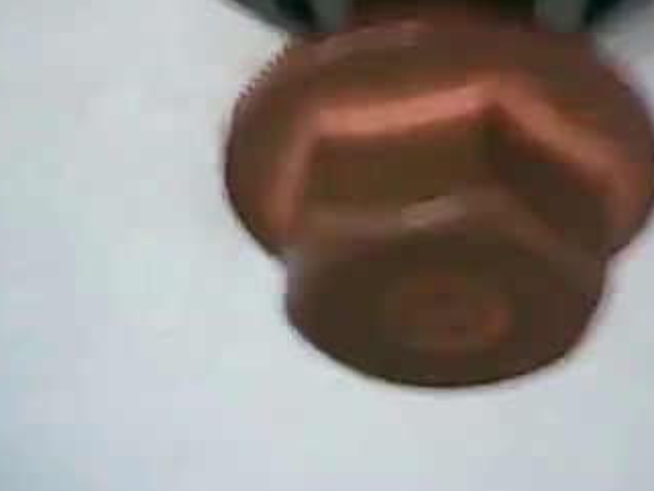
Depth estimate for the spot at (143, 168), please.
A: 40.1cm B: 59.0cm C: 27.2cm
C: 27.2cm
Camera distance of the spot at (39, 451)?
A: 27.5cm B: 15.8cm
A: 27.5cm
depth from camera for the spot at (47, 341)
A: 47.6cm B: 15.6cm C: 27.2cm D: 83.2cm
C: 27.2cm
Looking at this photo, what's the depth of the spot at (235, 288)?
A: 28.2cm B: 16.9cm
A: 28.2cm
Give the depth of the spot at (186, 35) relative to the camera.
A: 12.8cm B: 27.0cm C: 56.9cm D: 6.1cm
B: 27.0cm
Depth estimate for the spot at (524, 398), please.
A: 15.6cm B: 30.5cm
B: 30.5cm
